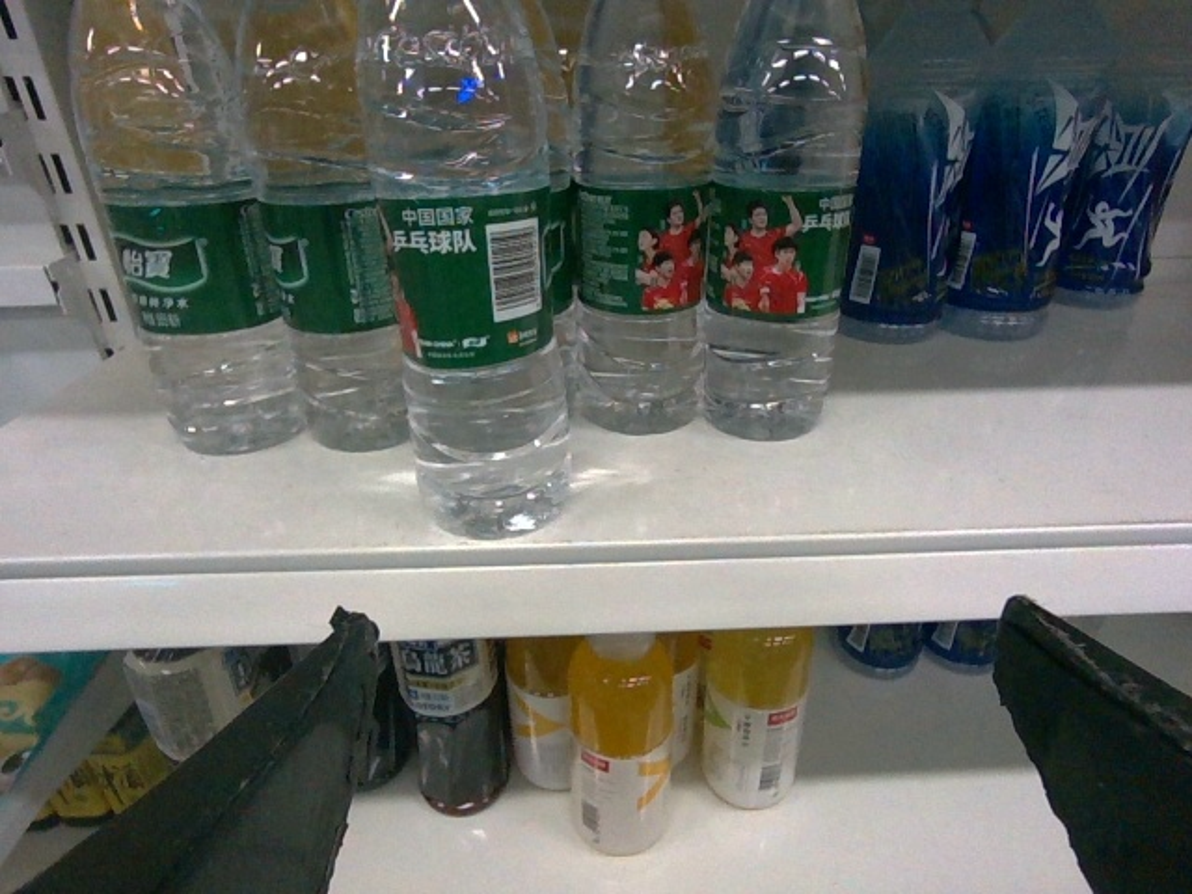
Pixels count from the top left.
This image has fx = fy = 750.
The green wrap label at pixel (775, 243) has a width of 5.9 cm.
